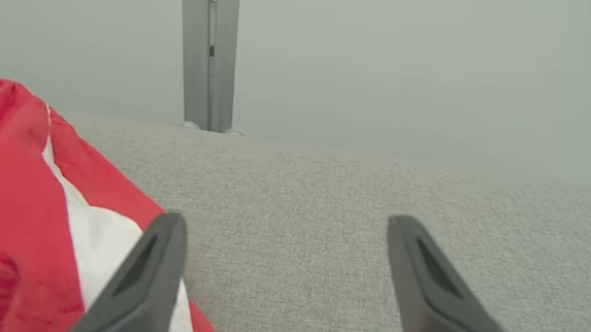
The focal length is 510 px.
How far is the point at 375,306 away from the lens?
277 mm

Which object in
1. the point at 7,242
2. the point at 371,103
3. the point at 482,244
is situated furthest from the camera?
the point at 371,103

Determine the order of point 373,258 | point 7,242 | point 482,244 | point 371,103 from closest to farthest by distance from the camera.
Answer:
point 7,242 → point 373,258 → point 482,244 → point 371,103

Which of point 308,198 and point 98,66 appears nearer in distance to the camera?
point 308,198

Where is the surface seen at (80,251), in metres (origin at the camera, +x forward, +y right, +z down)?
(0.182, -0.079, 0.031)

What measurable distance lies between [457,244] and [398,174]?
0.100m

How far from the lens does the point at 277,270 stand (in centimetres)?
29.0

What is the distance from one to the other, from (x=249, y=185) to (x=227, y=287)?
11.4 centimetres

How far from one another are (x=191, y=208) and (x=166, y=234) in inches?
9.52

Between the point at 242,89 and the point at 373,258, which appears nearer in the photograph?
the point at 373,258

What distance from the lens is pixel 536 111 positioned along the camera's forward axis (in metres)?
0.736

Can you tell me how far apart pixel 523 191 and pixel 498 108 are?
33.7cm

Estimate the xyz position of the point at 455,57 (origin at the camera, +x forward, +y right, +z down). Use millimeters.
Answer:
(710, 217, -147)

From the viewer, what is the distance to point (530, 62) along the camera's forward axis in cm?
70.6

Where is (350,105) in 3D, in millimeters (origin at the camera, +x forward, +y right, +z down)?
(752, 79, -87)

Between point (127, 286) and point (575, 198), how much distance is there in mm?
442

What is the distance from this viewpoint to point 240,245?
30.6 centimetres

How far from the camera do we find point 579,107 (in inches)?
28.69

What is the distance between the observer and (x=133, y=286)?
83 millimetres

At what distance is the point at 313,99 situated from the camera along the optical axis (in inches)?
29.61

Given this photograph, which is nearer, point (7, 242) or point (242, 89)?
point (7, 242)

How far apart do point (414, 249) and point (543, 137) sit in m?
0.740

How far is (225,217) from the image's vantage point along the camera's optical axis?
331mm
